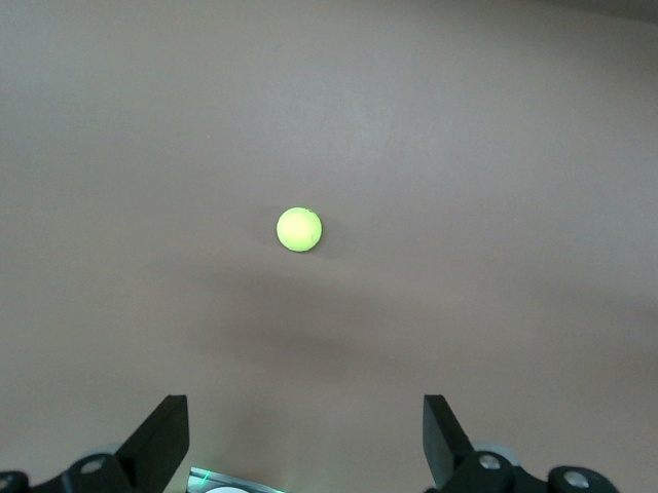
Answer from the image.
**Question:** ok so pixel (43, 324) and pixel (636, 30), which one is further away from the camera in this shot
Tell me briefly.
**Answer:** Of pixel (43, 324) and pixel (636, 30), the camera is farther from pixel (43, 324).

